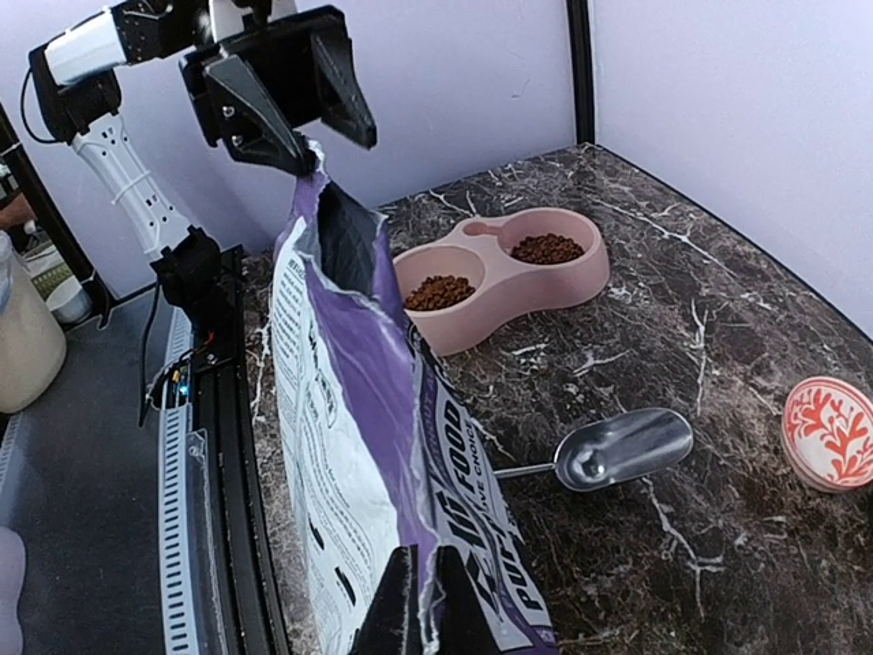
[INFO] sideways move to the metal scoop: 16.1 centimeters right
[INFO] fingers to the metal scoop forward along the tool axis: 21.6 centimeters
